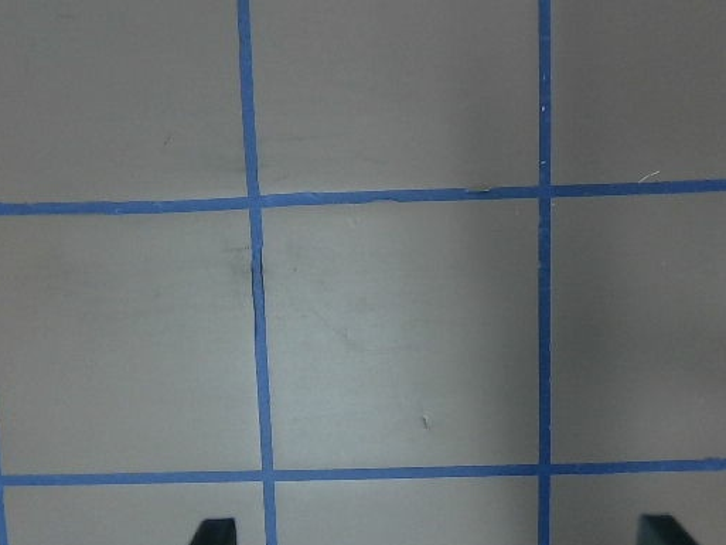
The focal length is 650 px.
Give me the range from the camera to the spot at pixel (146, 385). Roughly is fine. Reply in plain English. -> The distance from the camera to the spot at pixel (146, 385) is 57 centimeters.
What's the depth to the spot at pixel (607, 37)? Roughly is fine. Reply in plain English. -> From the lens, the spot at pixel (607, 37) is about 52 centimeters away.
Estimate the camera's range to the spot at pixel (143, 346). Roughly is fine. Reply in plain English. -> The distance from the camera to the spot at pixel (143, 346) is 56 centimeters.
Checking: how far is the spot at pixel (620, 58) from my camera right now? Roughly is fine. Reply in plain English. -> Measured from the camera, the spot at pixel (620, 58) is 52 centimeters away.
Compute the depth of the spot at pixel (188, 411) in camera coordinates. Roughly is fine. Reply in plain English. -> From where the picture was taken, the spot at pixel (188, 411) is about 57 centimeters away.
